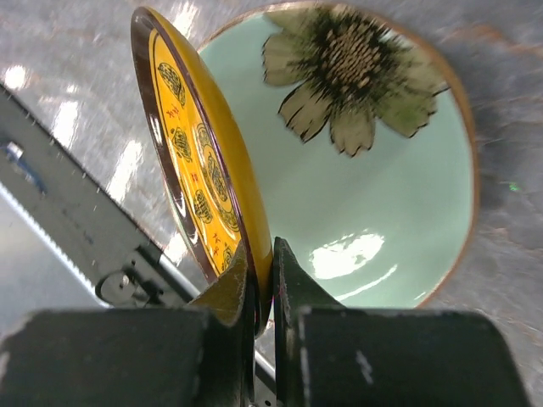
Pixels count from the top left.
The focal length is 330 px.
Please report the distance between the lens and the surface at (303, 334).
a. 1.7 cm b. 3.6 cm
b
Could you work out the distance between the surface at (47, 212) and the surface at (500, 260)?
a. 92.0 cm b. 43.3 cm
b
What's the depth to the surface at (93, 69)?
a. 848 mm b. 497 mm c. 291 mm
c
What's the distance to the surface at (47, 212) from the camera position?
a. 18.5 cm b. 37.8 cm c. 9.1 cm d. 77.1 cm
b
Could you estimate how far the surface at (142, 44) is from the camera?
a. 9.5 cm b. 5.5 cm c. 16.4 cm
c
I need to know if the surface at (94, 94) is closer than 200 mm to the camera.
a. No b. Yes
a
